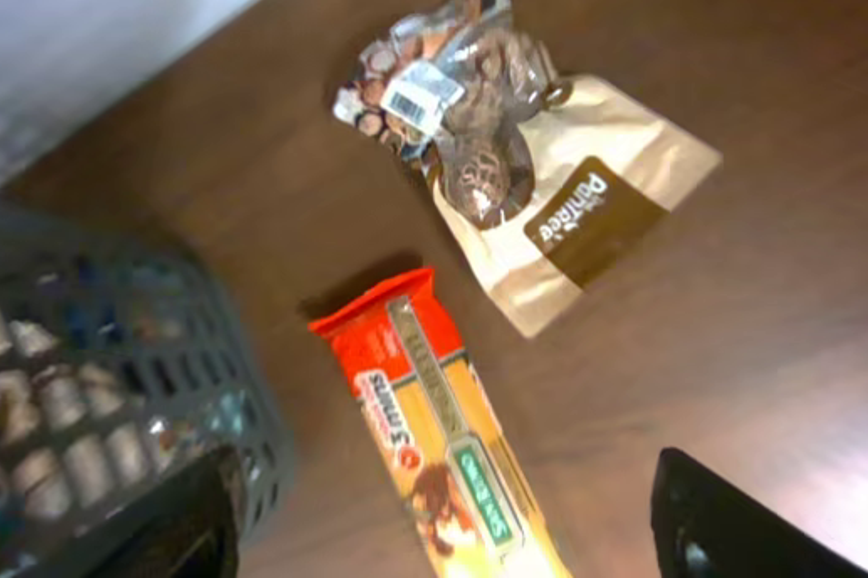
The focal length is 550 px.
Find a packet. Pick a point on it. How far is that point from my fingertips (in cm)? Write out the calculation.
Where the fingertips would meet: pixel (449, 474), depth ~ 9.5 cm
Packet: pixel (390, 333), depth ~ 37.0 cm
Forward = object depth - fingertip depth = 37.0 - 9.5 = 27.5 cm
Right of the fingertips ~ -4.0 cm
Down from the fingertips ~ 0.6 cm
Distance = sqrt(forward**2 + right**2 + down**2) = sqrt(27.5**2 + (-4.0)**2 + 0.6**2) = 27.8 cm
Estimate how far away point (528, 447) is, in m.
0.38
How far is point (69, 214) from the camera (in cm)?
46.9
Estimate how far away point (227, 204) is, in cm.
43.5
